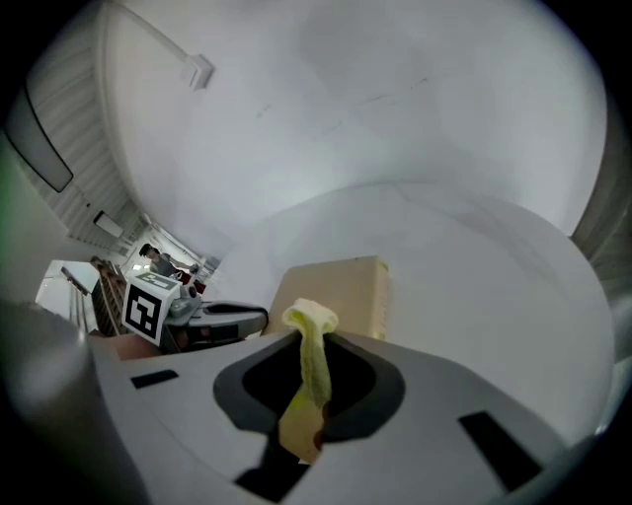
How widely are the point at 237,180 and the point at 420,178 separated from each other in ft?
2.188

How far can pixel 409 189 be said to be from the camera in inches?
10.37

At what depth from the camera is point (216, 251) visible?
1.604 metres

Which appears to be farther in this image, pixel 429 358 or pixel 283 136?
pixel 283 136

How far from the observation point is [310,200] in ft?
1.673

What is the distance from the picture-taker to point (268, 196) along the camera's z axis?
592 millimetres

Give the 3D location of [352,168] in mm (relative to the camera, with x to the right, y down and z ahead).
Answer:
(100, -243, 377)

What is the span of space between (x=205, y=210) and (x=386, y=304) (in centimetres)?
119.1

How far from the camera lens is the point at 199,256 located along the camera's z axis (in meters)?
2.494

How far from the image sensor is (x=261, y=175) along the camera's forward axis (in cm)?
50.4

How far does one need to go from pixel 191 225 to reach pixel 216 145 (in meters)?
1.232

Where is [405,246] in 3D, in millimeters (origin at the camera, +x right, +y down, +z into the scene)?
(131, -13, 201)

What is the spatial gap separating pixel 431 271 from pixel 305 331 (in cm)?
16.5

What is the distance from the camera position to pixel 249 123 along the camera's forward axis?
34.4cm

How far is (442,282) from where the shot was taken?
0.141m

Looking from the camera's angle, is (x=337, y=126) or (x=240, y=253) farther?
(x=240, y=253)

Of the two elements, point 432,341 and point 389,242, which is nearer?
point 432,341
